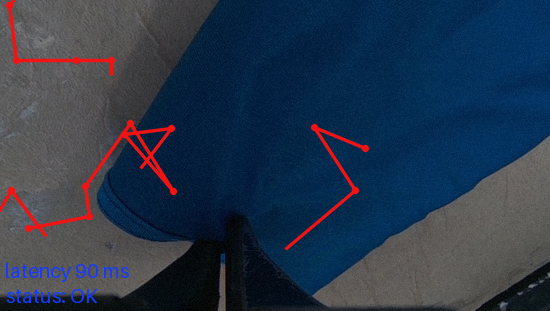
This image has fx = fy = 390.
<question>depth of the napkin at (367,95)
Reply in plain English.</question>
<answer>Estimated at 4.3 inches.</answer>
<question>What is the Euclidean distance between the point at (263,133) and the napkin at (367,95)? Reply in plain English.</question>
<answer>I get 1.2 inches.</answer>
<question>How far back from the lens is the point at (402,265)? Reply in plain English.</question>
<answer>Looks like 8.1 inches.</answer>
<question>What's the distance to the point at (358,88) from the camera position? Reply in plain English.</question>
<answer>That's 4.2 inches.</answer>
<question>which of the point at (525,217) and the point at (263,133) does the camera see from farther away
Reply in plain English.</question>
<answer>That's the point at (525,217).</answer>
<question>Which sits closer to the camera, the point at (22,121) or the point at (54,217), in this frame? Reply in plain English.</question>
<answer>It's the point at (22,121).</answer>
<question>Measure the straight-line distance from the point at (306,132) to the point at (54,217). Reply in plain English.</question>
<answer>approx 3.5 inches</answer>
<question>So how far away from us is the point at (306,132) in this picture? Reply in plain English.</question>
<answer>The camera is 4.4 inches from the point at (306,132).</answer>
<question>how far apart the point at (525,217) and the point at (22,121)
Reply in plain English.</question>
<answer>That's roughly 9.3 inches.</answer>
